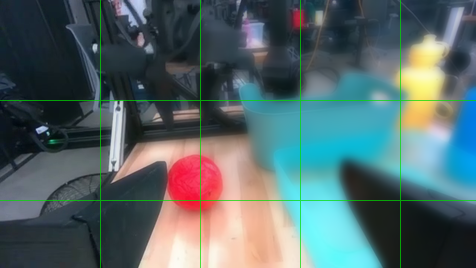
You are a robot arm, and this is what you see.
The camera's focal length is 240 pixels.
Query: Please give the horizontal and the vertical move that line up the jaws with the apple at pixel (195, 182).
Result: 6.5 centimeters left; 12.0 centimeters down
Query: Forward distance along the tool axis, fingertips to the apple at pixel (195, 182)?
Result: 18.3 centimeters
